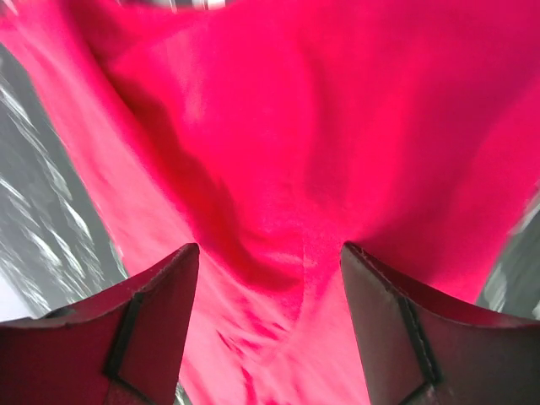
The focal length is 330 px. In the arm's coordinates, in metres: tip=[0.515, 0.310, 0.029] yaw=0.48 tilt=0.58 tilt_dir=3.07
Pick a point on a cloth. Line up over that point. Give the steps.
Cloth: at (268, 132)
Going straight down, the gripper lands at: (274, 243)
Error right in the image ≈ -0.005 m
Error up in the image ≈ 0.050 m
Image right, in the arm's axes = (cos(yaw), sin(yaw)) = (cos(0.48), sin(0.48)) = (0.887, 0.462)
Image up, in the arm's axes = (-sin(yaw), cos(yaw)) = (-0.462, 0.887)
Move = error right × image right + error up × image up = -0.005 × (0.887, 0.462) + 0.050 × (-0.462, 0.887) = (-0.028, 0.042) m
Target = tip + move = (0.515, 0.310) + (-0.028, 0.042) = (0.487, 0.352) m
Distance to move = √((-0.028)² + 0.042²) = 0.050 m
Lined up to begin with (within 0.02 m)? 0.050 ≥ 0.02, so no
